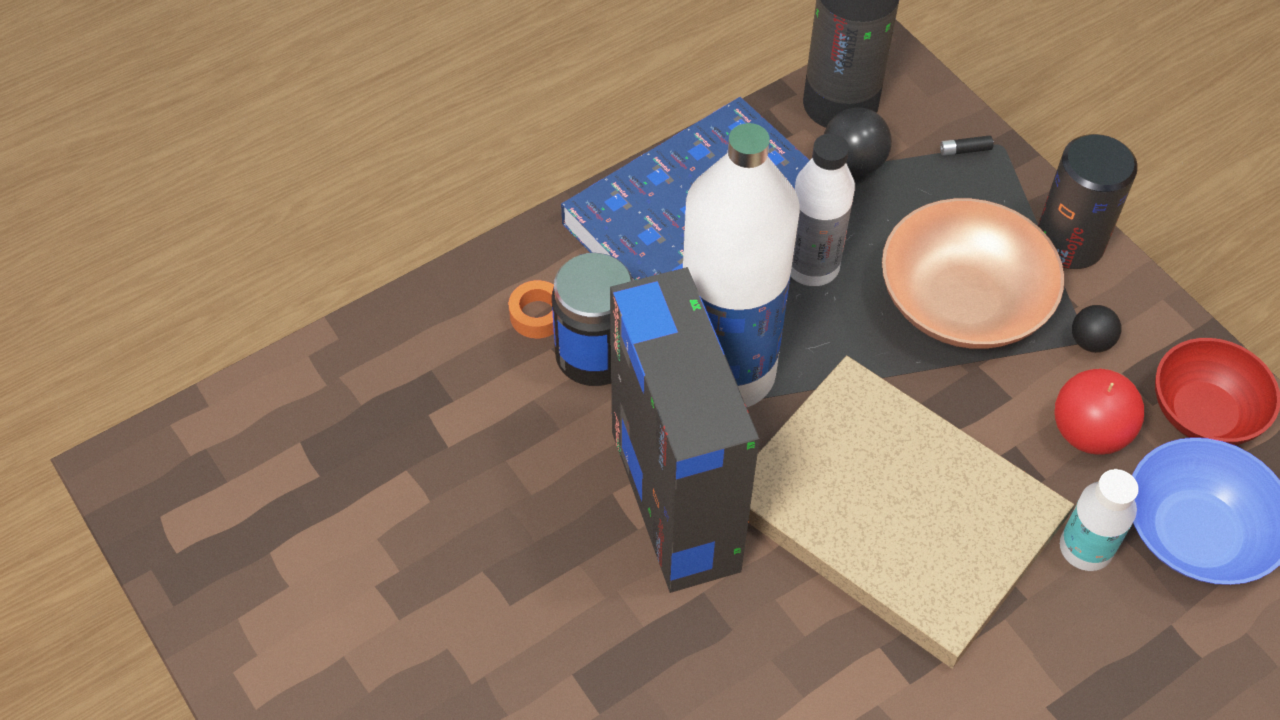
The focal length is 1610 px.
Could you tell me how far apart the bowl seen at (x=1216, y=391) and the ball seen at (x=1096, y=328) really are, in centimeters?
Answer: roughly 12cm
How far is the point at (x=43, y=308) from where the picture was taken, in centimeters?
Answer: roughly 254cm
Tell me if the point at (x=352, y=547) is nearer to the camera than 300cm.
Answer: yes
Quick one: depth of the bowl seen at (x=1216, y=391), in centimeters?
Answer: roughly 143cm
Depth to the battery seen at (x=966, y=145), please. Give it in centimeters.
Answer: roughly 157cm
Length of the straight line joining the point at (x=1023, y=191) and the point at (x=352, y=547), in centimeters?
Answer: roughly 72cm
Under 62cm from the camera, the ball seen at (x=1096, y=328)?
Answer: no
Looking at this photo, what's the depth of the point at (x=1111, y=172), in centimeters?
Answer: roughly 141cm
